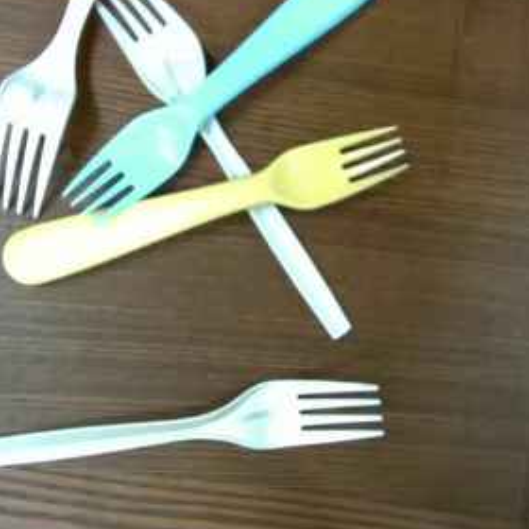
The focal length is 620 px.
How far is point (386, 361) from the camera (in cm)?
25.0
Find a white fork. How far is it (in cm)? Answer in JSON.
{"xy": [265, 422], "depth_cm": 24.1}
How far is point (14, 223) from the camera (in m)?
0.238
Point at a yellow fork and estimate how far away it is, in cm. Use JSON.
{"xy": [312, 178], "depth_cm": 24.2}
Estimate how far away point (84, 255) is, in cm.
23.3
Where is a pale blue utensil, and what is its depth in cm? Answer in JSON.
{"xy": [140, 159], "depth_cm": 23.1}
